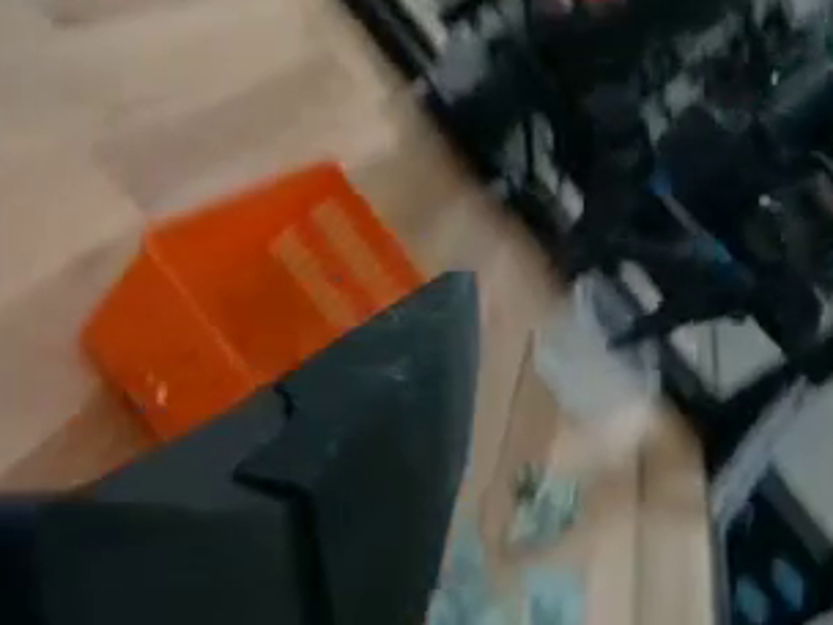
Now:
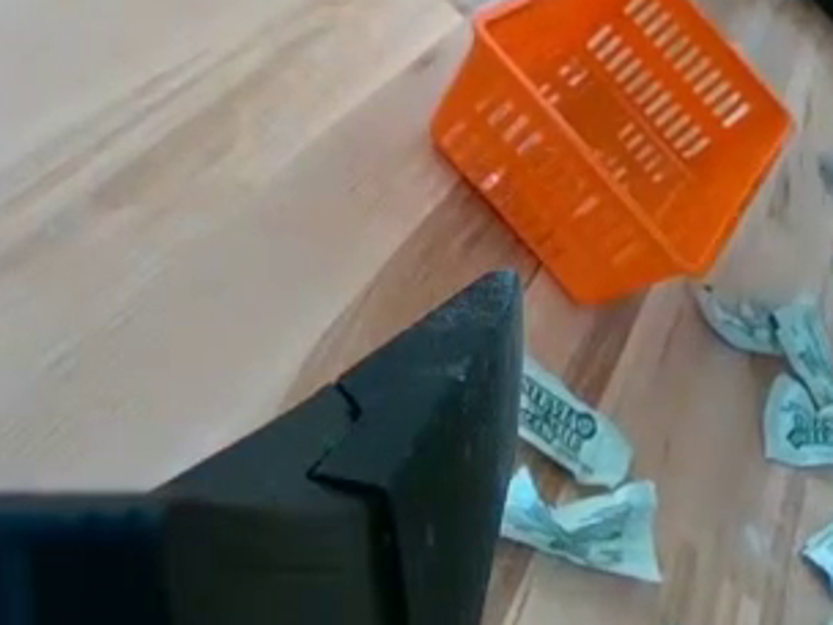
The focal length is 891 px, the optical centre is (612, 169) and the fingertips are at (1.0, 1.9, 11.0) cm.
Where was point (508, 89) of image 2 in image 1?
[168, 297]
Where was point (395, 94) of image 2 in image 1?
[47, 296]
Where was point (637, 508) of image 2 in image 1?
out of view
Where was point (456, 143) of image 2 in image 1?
[107, 348]
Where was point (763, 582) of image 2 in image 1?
out of view
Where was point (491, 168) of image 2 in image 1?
[144, 374]
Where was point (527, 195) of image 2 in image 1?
[178, 403]
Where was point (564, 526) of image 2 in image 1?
out of view
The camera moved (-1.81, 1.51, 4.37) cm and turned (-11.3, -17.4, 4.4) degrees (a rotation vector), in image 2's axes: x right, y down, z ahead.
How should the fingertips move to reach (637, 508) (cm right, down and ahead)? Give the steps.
Same point in image 1: out of view, so can't triangulate
Depth by eye ≈ 28.4 cm
Right of the camera = (x − centre x) × depth / focal length = (637 − 612) × 28.4 / 891 = 0.8 cm
Down from the camera = (y − centre y) × depth / focal length = (508 − 169) × 28.4 / 891 = 10.8 cm
Offset = (right, down, depth) − fingertips = (0.8, 10.8, 28.4) − (1.0, 1.9, 11.0) = (-0.2, 8.9, 17.4) cm
Would the fingertips close on that exact spot? no
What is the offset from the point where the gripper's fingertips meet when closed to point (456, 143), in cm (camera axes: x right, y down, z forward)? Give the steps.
Same point in image 1: (107, 348)
Lens distortion: small
Without the rotation = (107, 348) rotated by (11.3, 17.4, -4.4) degrees = (434, 183)
Parallax in y = 183 − 143 = 40 px
Pixels from centre = 183 − 169 = 14 px
Depth = (focal length × move down − pixels from centre × move ahead) / parallax = (891 × 1.51 − 14 × 4.37) / 40 = (1345.41 − 61.18) / 40 = 1284.23 / 40 = 32.1 cm
Right of the camera = (x − centre x) × depth / focal length = (456 − 612) × 32.1 / 891 = -5.6 cm
Down from the camera = (y − centre y) × depth / focal length = (143 − 169) × 32.1 / 891 = -0.9 cm
Offset = (right, down, depth) − fingertips = (-5.6, -0.9, 32.1) − (1.0, 1.9, 11.0) = (-6.6, -2.8, 21.1) cm
Would the fingertips close on that exact spot? no
